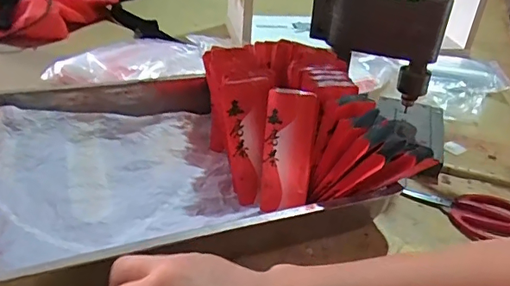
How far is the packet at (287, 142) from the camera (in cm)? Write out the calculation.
Edge pixels: (293, 90), (281, 210)
True span ~ 13.6 cm
Span in pixels = sqrt((293 - 281)**2 + (210 - 90)**2) = 121 px
Focal length ~ 480 px
Distance = focal length * true span / span in pixels = 480 * 13.6 / 121 = 54.0 cm
